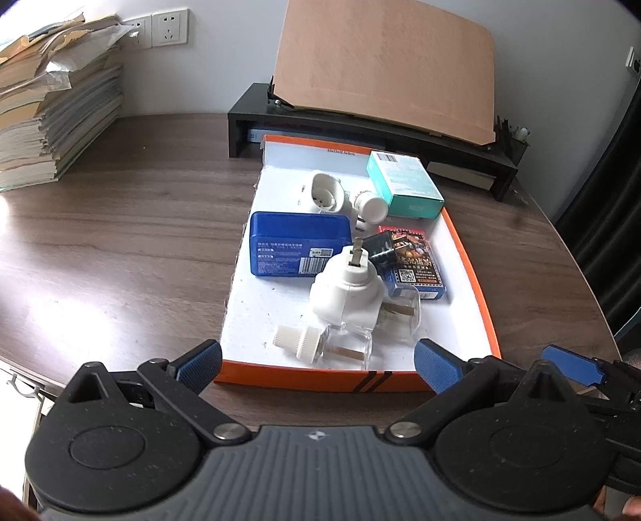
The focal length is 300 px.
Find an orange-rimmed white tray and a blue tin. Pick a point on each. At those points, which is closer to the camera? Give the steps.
Orange-rimmed white tray: pixel (280, 371), depth ≈ 19.2 cm
Blue tin: pixel (296, 244), depth ≈ 25.0 cm
Comparison: 19.2 < 25.0
Closer: orange-rimmed white tray
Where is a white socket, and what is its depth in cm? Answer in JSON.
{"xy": [326, 194], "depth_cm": 31.4}
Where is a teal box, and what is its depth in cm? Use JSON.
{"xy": [404, 184], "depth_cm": 32.9}
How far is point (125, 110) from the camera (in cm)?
52.2
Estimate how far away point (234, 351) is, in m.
0.232
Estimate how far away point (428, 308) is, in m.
0.287
